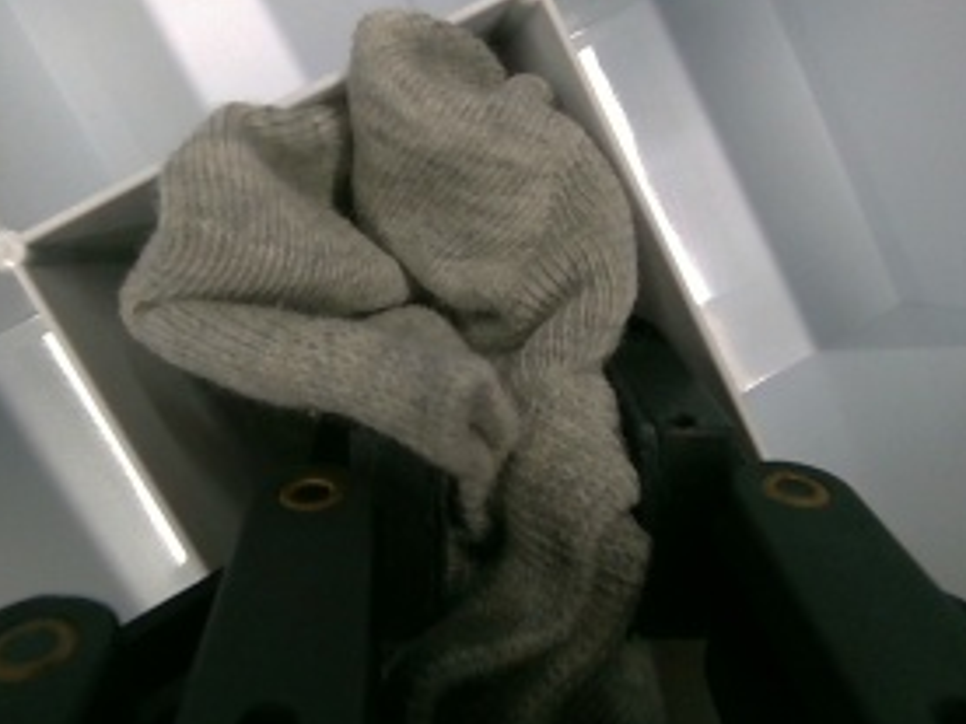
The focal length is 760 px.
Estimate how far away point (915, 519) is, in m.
0.148
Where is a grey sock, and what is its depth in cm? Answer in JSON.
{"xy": [488, 194], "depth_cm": 6.8}
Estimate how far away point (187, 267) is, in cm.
6.4
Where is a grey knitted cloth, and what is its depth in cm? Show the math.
Pixel: (386, 271)
Endpoints: (272, 109), (629, 619)
Size in the image = √((629 - 272)² + (619 - 109)²) = 623 px
Actual size ≈ 5.5 cm
Depth = focal length × actual size / size in the image = 760 × 5.5 / 623 = 6.7 cm
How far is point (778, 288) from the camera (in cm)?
13.8
